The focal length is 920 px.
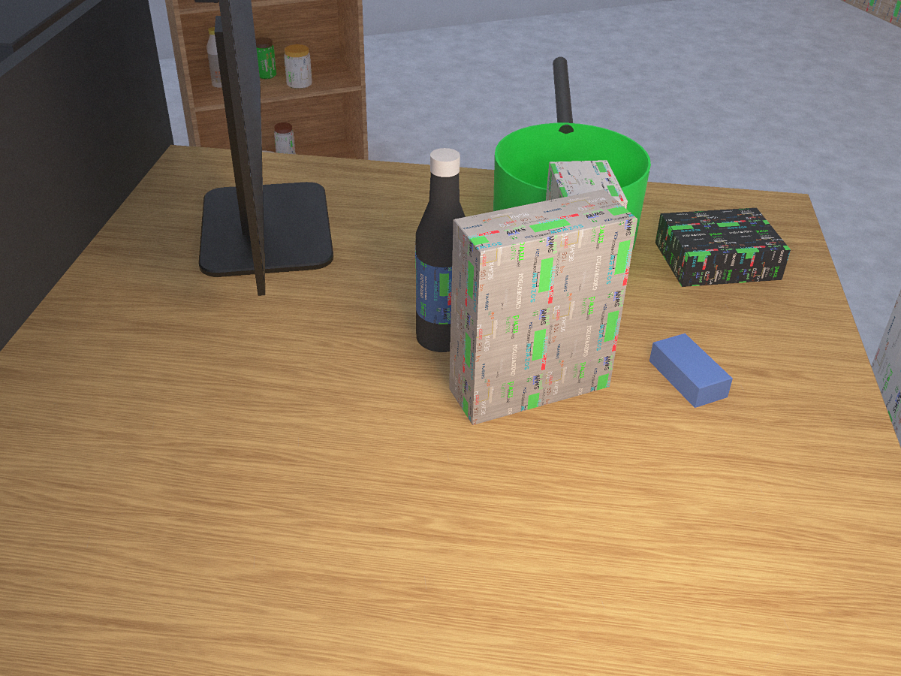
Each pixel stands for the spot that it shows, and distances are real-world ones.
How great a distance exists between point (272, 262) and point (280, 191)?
18.3 centimetres

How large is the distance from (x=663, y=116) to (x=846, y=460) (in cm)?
271.9

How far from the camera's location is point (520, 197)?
1.146m

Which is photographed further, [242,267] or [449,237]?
[242,267]

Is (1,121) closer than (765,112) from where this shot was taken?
Yes

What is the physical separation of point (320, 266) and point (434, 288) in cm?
23.4

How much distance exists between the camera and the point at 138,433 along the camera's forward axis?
3.069 ft

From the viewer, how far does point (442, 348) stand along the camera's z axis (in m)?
1.046

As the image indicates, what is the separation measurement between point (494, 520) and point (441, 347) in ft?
0.827

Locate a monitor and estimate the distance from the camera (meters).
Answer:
(284, 203), 1.288 meters

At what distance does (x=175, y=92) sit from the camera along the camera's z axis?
3534mm

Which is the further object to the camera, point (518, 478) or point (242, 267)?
point (242, 267)

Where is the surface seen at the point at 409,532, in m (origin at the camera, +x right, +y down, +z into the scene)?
(-0.037, 0.177, 0.841)

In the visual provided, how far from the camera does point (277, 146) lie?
3.044m

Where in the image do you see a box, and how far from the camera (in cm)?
[537, 302], 88.8 cm

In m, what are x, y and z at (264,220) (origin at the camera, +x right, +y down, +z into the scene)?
(-0.252, -0.159, 1.251)

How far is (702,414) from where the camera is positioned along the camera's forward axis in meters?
0.974

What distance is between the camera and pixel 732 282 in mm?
1169

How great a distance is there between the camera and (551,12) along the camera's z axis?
4.311 metres
